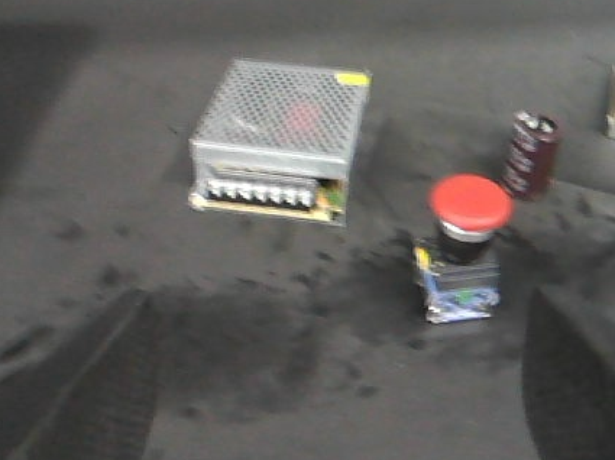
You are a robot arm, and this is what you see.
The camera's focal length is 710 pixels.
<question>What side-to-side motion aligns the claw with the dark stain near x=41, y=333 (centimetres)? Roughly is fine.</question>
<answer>15 centimetres to the left</answer>
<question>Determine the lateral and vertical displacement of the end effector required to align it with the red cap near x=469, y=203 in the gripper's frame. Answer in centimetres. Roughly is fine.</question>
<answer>6 centimetres to the right; 8 centimetres down</answer>
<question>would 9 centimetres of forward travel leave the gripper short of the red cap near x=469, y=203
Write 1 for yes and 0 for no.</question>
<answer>1</answer>
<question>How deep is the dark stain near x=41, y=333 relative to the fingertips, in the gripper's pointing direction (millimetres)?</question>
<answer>around 215 millimetres</answer>
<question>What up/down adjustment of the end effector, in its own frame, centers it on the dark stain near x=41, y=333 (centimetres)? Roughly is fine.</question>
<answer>15 centimetres down</answer>
